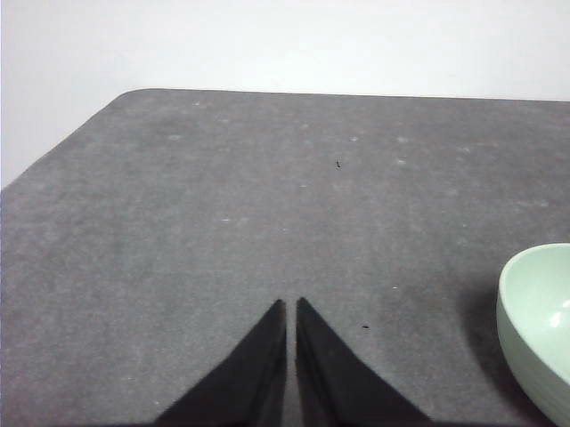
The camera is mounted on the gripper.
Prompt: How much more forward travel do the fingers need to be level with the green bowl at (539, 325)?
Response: 4.5 in.

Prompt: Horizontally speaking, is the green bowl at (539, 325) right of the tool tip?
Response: Yep.

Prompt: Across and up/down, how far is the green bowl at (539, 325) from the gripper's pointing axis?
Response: 6.2 in right; 3.4 in down.

